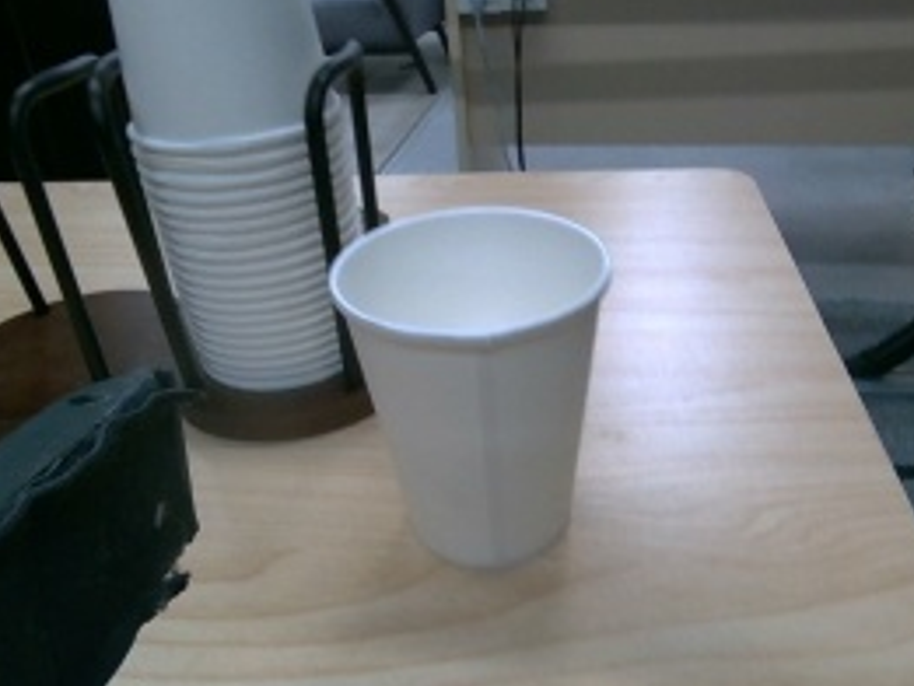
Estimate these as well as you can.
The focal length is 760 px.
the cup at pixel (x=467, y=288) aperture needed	6.1 centimetres
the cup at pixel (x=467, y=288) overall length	10.7 centimetres
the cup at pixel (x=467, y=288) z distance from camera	24.5 centimetres
